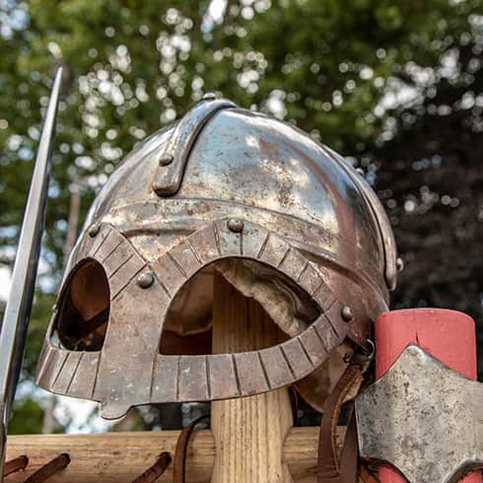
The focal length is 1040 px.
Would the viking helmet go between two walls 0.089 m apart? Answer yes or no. no
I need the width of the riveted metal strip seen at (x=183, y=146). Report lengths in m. Close to 0.017 m.
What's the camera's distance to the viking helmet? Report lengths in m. 0.717 m or so.
